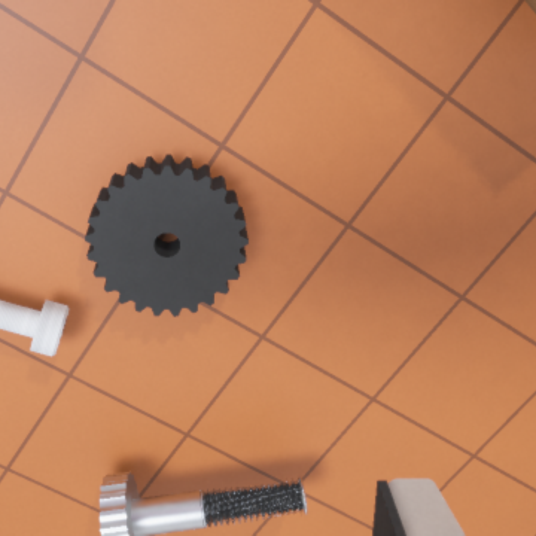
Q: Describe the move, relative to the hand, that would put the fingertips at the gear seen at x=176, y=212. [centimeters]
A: right 0.4, then up 1.9, then forward 9.5
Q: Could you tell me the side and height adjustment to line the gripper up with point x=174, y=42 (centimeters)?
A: right 0.4, then up 6.2
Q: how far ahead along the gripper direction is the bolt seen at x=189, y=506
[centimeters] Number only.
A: 9.5
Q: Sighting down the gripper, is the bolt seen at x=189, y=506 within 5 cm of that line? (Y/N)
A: N.
